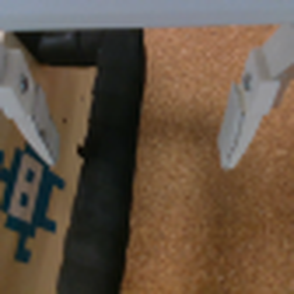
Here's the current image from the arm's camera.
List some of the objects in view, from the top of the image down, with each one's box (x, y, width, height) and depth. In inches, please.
1. black foam tube: [56, 28, 91, 266], 6.7 in
2. black foam tube: [14, 28, 91, 38], 9.6 in
3. wooden board: [0, 63, 94, 231], 11.8 in

